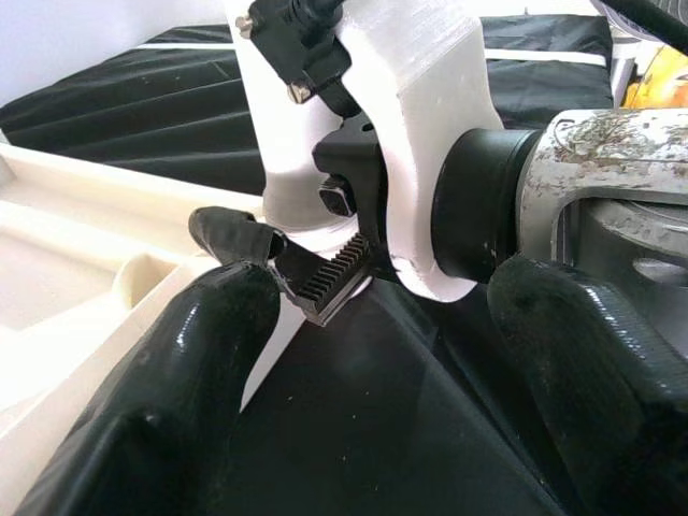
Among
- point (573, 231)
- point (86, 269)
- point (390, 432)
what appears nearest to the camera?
point (573, 231)

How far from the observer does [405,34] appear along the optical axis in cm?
9.9

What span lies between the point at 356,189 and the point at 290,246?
3.1 centimetres

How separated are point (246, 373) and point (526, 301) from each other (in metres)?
0.05

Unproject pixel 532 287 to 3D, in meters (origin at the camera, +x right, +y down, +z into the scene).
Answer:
(0.036, 0.005, 0.083)

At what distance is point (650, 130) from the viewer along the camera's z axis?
0.08 metres

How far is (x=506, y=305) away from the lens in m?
0.09

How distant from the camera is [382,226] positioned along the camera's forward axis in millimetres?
122

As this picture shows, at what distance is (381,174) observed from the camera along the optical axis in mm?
113

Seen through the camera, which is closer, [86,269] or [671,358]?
[671,358]

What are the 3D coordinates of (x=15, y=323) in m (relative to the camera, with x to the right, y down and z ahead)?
(-0.184, 0.035, 0.242)

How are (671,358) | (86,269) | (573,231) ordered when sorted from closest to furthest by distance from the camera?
(671,358), (573,231), (86,269)

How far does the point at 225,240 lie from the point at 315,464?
96 mm

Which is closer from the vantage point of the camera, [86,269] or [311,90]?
[311,90]

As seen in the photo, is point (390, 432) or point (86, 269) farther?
point (86, 269)

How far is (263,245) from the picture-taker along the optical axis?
135 millimetres

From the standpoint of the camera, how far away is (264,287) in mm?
89

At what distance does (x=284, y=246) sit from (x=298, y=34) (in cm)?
6.1

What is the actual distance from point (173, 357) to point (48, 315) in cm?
22.8

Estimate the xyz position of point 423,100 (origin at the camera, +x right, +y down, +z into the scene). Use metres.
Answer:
(0.019, -0.038, 0.104)

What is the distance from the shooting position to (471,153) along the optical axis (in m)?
0.11

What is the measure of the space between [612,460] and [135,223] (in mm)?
278

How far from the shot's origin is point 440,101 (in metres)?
0.11
